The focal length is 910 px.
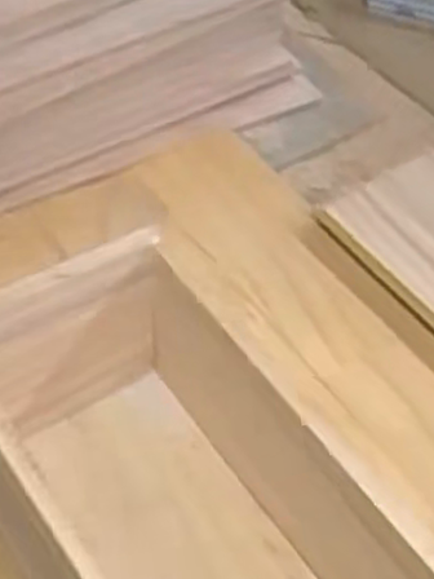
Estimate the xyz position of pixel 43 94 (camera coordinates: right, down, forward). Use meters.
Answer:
(-0.091, -0.101, 0.487)

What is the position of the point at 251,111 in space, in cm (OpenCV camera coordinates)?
(2.2, -11.1, 58.2)

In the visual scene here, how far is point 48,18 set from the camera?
45.3cm

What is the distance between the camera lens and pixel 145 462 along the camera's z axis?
0.385 metres

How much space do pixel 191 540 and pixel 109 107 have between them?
262 mm

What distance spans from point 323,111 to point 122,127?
0.439 feet

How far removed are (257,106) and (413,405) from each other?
9.41 inches

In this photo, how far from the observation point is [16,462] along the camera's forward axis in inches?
11.52

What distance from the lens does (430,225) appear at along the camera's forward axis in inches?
19.12

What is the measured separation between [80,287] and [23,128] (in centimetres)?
17.6

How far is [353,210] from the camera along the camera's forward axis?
1.597 ft

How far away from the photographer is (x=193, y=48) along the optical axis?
533 mm

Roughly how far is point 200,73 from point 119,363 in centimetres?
22.3

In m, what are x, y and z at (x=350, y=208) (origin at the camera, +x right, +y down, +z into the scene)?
(0.071, -0.043, 0.487)

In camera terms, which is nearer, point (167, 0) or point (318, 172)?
point (167, 0)

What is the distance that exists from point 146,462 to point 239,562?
2.34 inches

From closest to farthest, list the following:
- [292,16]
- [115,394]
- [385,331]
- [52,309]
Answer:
[52,309]
[115,394]
[385,331]
[292,16]

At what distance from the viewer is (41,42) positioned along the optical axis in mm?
461

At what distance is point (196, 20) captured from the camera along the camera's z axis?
1.707ft

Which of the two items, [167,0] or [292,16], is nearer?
[167,0]

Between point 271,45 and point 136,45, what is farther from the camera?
point 271,45

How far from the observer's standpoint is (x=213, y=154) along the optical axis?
1.729ft

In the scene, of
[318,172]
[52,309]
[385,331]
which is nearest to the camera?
[52,309]
